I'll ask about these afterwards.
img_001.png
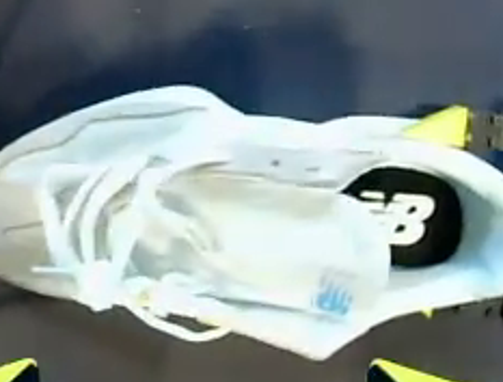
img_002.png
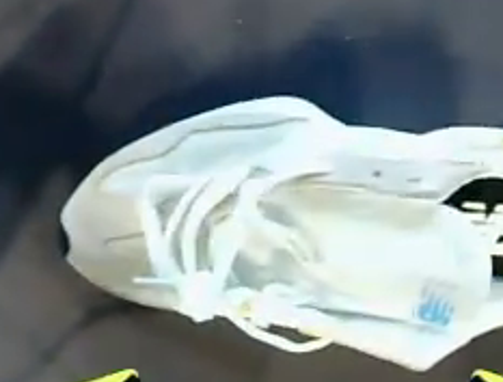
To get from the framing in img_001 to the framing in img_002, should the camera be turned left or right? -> left
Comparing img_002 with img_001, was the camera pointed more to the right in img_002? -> no
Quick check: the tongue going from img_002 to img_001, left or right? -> left
